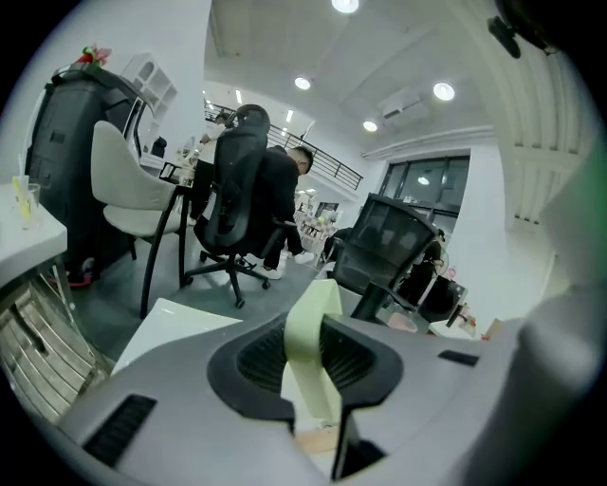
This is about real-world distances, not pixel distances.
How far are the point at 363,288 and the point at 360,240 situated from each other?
0.30m

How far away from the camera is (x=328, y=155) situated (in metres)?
5.29

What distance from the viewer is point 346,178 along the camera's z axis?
18.927ft

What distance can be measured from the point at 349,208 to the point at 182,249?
6342 millimetres

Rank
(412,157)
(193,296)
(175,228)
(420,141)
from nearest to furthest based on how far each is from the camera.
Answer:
(175,228)
(193,296)
(420,141)
(412,157)

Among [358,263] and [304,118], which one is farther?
[304,118]

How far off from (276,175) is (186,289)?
87.9 centimetres

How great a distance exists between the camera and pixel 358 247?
2.749ft

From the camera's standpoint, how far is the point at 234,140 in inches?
23.09

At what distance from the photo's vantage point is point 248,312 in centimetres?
83.4

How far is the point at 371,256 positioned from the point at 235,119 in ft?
3.58

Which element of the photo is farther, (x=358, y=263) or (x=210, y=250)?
(x=358, y=263)

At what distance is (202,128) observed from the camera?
265.2cm

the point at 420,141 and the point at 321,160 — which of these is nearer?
the point at 420,141

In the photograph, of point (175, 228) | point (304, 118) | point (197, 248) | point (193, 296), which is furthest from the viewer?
point (304, 118)

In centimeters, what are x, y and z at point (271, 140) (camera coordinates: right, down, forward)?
(-117.2, -396.4, 473.6)

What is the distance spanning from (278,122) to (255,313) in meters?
6.52

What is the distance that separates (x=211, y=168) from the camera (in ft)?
4.83

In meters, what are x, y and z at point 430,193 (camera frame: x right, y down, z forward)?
(3.847, -1.504, 3.325)

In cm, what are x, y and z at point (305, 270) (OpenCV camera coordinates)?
(5.1, 38.4, 200.2)

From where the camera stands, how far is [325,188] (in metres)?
5.69

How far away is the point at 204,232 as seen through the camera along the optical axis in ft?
2.31

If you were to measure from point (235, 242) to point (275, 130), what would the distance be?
5.92 m
